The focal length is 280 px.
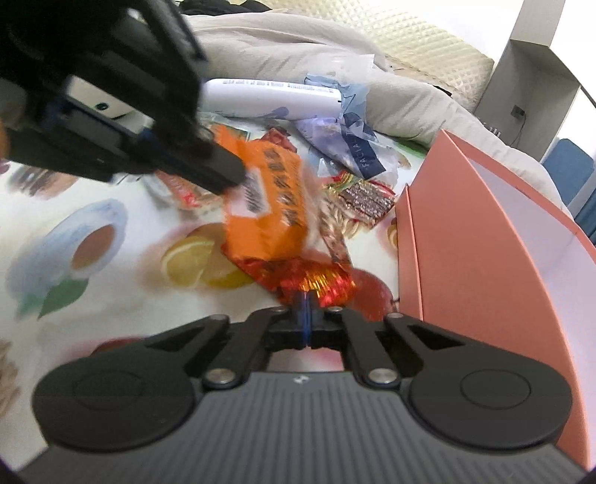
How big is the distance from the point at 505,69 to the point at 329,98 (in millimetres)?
1885

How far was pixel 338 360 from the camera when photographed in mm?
165

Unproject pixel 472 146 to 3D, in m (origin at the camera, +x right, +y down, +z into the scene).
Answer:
(0.203, -0.100, 0.273)

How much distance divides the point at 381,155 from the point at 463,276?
0.241 metres

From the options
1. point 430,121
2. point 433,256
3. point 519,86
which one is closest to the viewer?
point 433,256

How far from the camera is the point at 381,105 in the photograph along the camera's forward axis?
1.724 ft

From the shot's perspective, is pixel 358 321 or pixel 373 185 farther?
pixel 373 185

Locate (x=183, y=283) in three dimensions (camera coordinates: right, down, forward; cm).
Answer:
(-8.1, 3.6, 17.4)

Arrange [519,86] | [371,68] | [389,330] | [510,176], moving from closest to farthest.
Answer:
[389,330] < [510,176] < [371,68] < [519,86]

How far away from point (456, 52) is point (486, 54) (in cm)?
28.4

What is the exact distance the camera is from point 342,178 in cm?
33.5

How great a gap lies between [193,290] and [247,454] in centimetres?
15.3

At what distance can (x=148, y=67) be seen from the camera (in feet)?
0.255

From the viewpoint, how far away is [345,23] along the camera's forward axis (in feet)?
4.461

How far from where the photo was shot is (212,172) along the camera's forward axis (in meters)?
0.134

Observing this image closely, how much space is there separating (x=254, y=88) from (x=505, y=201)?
382 millimetres

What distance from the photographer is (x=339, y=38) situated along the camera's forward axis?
2.038 ft

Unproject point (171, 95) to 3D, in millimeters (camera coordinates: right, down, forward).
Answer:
(-51, -53, 90)

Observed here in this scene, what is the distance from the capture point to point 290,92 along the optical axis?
1.209 feet

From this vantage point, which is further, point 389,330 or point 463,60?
point 463,60

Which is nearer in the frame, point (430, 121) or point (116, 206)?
point (116, 206)

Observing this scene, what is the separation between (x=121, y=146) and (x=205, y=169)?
4.6cm

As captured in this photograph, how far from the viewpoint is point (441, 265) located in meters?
0.176
